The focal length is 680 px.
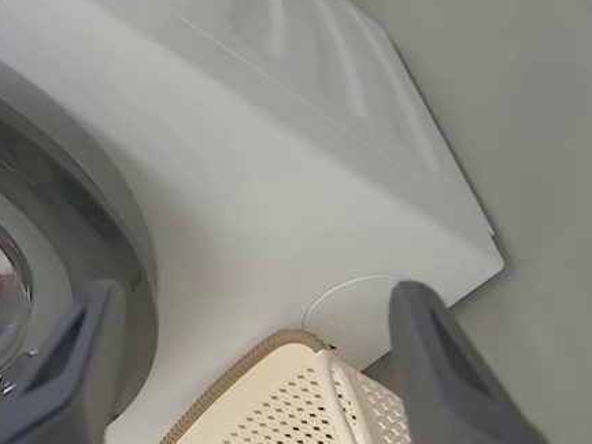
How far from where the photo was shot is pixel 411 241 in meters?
0.519

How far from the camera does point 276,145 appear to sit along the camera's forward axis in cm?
43.0

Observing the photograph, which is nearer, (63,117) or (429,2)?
(63,117)

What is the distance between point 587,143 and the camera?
574mm

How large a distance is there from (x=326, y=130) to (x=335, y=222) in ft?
0.226

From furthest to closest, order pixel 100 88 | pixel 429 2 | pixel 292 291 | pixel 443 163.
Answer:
pixel 429 2 → pixel 443 163 → pixel 292 291 → pixel 100 88

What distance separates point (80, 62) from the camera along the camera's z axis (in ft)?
1.195

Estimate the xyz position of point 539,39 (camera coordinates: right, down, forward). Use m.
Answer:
(0.232, -0.177, 0.662)

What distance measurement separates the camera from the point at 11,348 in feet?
1.796

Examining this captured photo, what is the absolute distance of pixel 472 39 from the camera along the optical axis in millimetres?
735

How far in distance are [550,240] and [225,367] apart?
29.2 cm

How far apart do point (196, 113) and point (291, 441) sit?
36.9 centimetres

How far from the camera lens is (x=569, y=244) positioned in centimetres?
54.9

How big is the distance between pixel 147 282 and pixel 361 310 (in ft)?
0.673

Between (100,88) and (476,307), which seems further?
(476,307)

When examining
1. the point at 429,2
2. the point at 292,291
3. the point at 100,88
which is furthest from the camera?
the point at 429,2

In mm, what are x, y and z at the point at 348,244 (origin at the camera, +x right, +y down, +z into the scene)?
(37, 17, 507)

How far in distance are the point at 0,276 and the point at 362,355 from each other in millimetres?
325

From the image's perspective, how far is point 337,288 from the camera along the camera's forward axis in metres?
0.541

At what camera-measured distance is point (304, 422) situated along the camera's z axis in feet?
2.068

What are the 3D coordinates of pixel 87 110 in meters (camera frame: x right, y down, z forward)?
(-0.125, -0.066, 0.386)

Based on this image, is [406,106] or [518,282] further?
[406,106]

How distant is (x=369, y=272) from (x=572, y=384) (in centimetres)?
16.2
